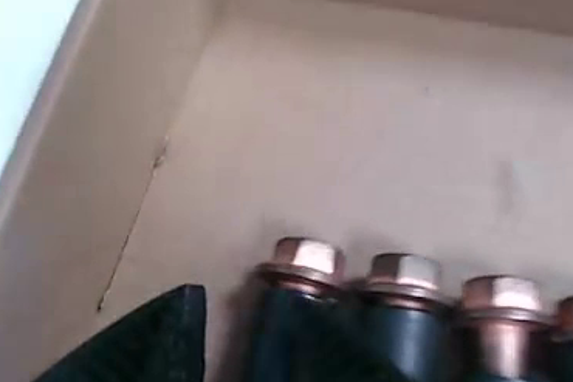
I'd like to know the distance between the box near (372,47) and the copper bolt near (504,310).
7.9 cm
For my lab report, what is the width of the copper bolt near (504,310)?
1.4 cm
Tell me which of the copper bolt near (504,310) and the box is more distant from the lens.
the box
